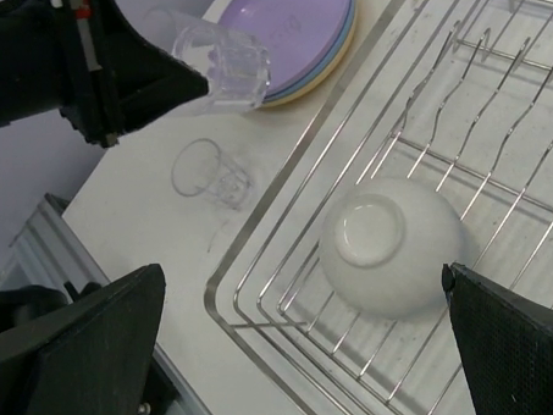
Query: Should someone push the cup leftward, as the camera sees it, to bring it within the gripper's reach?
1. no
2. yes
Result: 1.
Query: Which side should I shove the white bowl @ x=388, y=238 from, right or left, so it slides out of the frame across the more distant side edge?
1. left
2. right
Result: 2.
